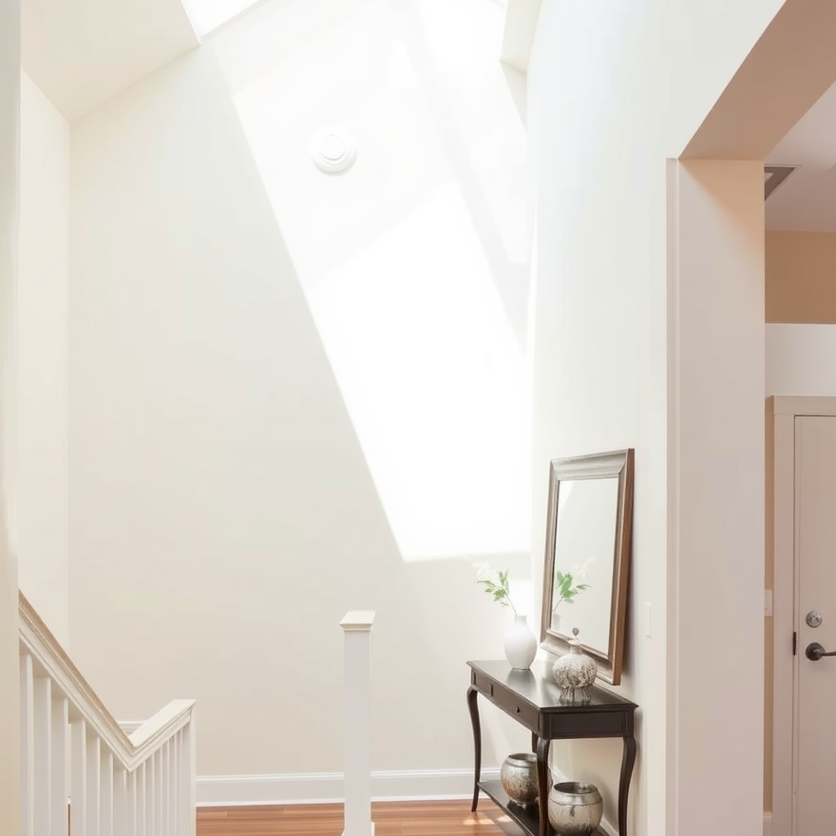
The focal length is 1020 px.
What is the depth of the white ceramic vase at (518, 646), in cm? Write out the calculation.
Edge pixels: (520, 615), (520, 671)
Physical span: about 26.8 cm
Span in the image = 671 - 615 = 56 px
Distance = focal length * physical span / span in the image = 1020 * 26.8 / 56 = 488.1 cm
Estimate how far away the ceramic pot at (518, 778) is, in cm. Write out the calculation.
Edge pixels: (519, 752), (519, 804)
Physical span: about 23.4 cm
Span in the image = 804 - 752 = 52 px
Distance = focal length * physical span / span in the image = 1020 * 23.4 / 52 = 459.0 cm
